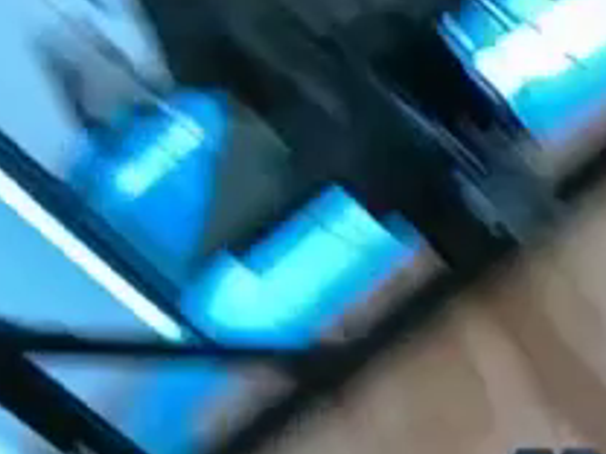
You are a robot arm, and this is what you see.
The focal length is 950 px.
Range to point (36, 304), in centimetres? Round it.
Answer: 356 centimetres
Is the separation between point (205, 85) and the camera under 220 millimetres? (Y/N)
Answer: N
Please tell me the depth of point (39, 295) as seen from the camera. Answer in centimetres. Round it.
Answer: 356 centimetres
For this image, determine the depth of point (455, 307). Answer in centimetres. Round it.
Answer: 82 centimetres
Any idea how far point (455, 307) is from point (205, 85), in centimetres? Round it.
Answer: 39 centimetres
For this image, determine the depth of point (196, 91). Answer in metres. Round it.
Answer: 0.51 metres
